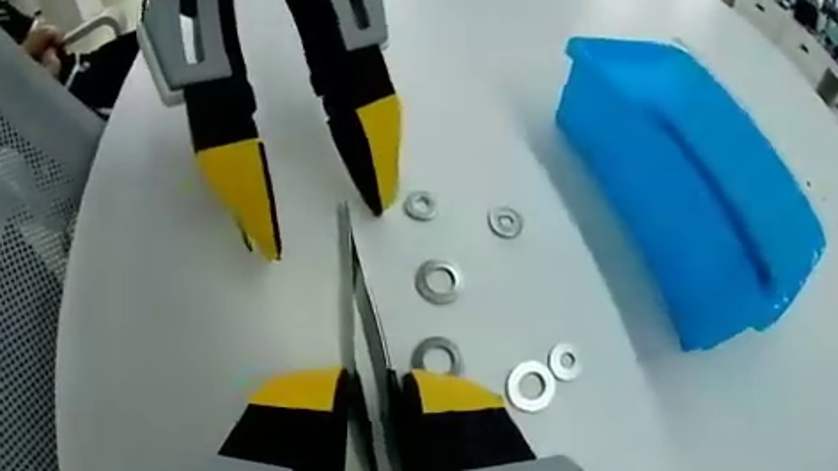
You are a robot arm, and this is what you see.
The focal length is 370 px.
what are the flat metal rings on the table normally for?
They're washers, used to spread the load under a bolt head or nut.
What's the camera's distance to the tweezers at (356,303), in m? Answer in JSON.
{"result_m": 0.140}
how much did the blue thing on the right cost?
Can't tell from the photo.
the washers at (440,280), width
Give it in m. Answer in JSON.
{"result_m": 0.018}
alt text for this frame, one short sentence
Two yellow-and-black grippers over a white table with metal rings and a blue container.
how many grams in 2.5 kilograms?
2.5 kilograms is 2500 grams.
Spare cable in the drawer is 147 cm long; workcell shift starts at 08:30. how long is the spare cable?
147 cm.
